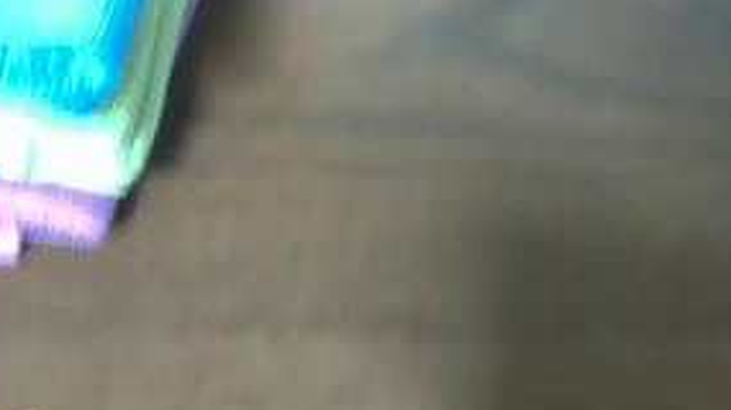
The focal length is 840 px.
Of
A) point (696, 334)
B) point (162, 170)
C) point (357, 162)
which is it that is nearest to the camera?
point (696, 334)

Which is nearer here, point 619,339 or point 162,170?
point 619,339

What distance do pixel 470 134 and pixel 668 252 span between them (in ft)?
0.24

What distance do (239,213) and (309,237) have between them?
0.03 metres

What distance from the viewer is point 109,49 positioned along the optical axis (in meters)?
0.25

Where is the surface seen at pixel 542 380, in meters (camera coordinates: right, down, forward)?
(0.049, 0.048, 0.229)

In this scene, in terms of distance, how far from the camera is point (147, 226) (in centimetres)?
29.0

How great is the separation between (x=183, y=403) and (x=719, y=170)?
0.574 ft

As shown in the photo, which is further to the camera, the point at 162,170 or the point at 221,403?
the point at 162,170

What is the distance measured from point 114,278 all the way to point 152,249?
0.02 meters

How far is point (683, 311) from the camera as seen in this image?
0.23m

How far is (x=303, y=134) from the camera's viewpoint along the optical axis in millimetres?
289

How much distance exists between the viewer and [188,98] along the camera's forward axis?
31.1 cm

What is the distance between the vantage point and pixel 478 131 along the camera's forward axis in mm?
270

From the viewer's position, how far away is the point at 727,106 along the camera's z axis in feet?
0.81

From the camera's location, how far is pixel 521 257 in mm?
247

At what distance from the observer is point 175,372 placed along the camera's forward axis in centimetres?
26.3

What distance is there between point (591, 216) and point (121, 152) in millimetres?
148

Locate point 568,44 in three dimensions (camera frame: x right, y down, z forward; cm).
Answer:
(6.8, -5.4, 27.4)

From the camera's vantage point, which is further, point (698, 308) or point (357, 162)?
point (357, 162)

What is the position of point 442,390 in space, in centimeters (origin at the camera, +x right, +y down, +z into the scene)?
(2.2, 5.2, 23.6)

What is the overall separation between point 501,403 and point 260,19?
0.17 metres

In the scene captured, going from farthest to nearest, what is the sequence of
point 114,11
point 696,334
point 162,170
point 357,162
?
1. point 162,170
2. point 357,162
3. point 114,11
4. point 696,334
